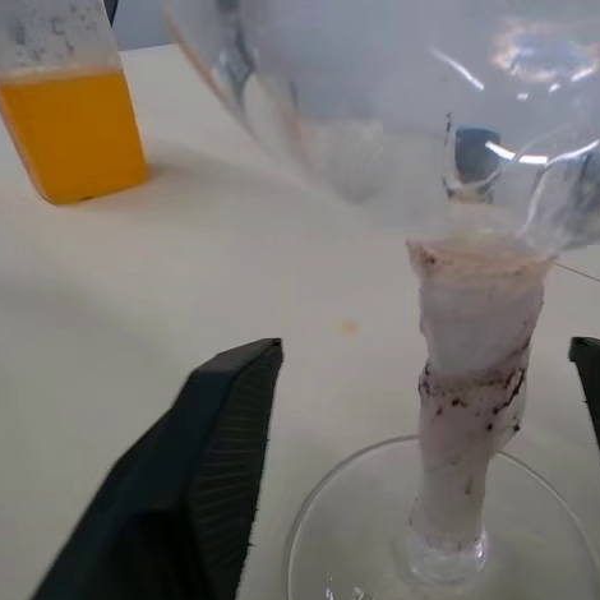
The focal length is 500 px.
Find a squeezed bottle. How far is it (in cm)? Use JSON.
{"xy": [46, 54], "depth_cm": 23.4}
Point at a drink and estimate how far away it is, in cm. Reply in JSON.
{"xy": [69, 118], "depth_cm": 25.2}
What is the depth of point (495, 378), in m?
0.081
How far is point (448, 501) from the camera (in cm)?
10.2
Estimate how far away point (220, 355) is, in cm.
8.8
